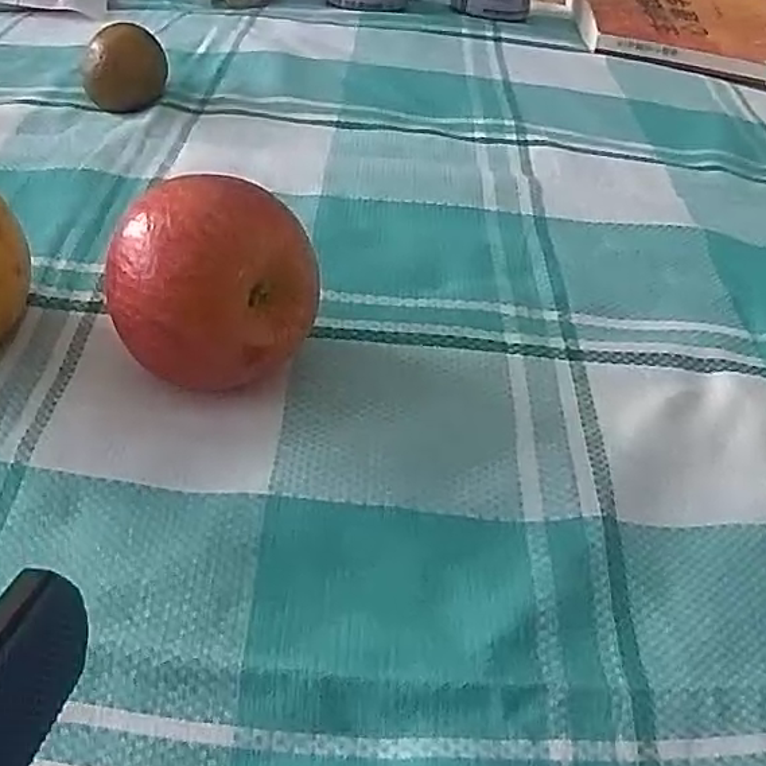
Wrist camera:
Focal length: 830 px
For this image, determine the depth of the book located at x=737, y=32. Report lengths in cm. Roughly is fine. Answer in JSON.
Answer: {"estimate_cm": 61}
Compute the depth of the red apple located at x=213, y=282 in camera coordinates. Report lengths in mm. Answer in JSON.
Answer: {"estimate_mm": 230}
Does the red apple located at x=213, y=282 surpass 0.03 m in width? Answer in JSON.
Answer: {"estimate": true}
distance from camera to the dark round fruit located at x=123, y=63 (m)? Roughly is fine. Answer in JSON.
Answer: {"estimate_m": 0.40}
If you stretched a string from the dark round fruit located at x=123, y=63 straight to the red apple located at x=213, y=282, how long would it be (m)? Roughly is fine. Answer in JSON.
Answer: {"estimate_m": 0.24}
